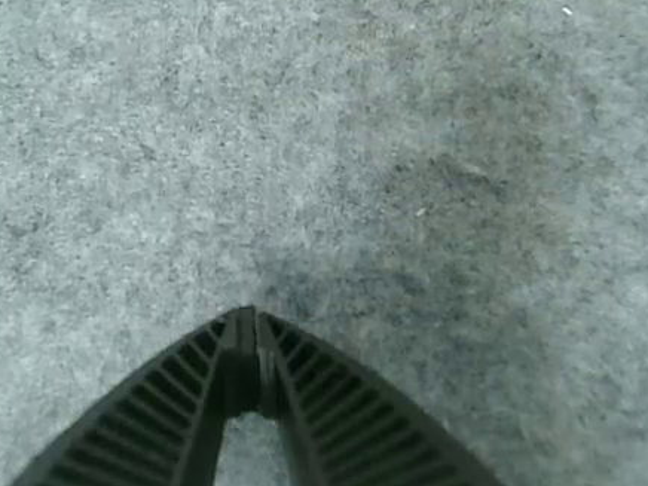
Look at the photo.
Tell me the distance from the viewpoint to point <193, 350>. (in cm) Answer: Somewhere near 11.5 cm.
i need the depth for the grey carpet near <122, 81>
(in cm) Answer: Its depth is about 17.4 cm.
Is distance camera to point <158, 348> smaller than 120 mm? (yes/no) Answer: No.
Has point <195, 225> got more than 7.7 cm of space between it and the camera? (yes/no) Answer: Yes.
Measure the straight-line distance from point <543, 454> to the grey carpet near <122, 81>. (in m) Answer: Roughly 0.137 m.
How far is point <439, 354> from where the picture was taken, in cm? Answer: Maybe 15.8 cm.
